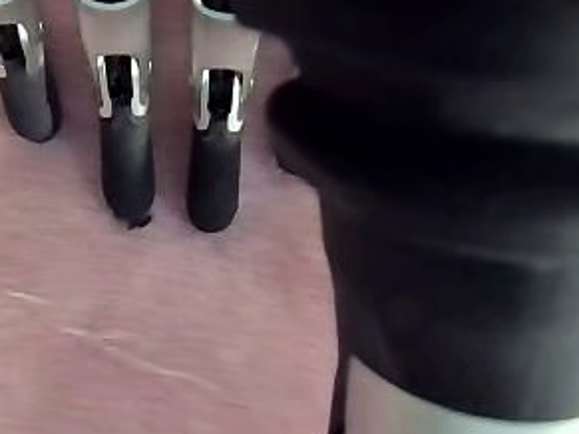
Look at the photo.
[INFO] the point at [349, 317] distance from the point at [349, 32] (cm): 3.1
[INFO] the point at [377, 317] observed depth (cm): 6.4
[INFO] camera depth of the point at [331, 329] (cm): 16.2
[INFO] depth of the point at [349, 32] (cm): 5.4
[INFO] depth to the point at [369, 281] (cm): 6.3
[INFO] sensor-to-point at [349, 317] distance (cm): 6.9
